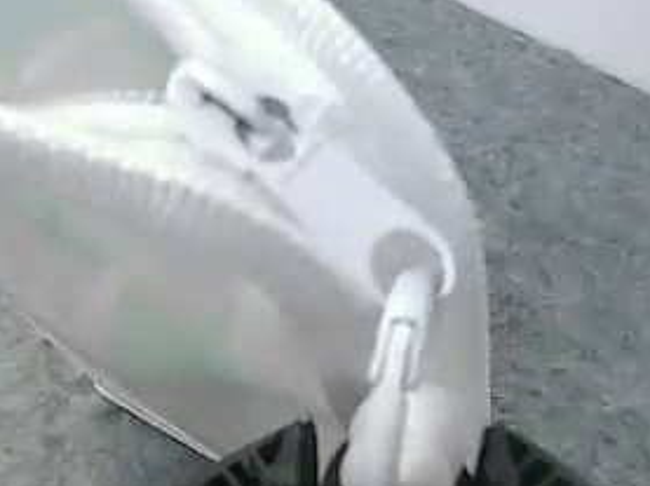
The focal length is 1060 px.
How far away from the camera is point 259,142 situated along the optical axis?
0.384ft

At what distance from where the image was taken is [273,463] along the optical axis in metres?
0.119

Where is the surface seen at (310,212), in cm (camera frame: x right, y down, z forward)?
(-0.2, -0.3, 11.9)

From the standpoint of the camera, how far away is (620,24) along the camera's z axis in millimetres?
447

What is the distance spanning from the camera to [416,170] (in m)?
0.119

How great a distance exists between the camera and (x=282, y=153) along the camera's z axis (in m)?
0.118

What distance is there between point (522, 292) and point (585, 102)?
0.105m

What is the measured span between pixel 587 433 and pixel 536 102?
0.484ft

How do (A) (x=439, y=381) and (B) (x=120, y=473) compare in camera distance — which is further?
(B) (x=120, y=473)

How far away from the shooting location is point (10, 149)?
0.116 meters

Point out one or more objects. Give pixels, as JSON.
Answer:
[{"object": "pouch", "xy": [111, 214]}]

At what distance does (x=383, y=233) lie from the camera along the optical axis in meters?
0.119

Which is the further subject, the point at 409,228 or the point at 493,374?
the point at 493,374

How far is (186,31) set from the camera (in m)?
0.119

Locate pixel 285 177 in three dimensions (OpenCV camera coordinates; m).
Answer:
(-0.004, -0.007, 0.118)

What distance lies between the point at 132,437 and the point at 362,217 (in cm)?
18.5
